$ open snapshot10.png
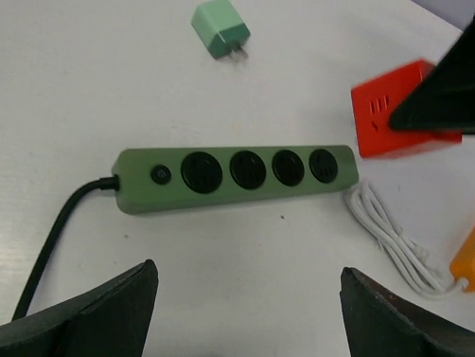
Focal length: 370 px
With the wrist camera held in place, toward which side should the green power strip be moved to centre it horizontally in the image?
right
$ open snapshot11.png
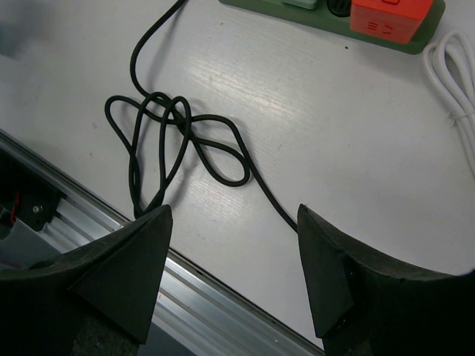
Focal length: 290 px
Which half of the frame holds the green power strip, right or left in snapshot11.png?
right
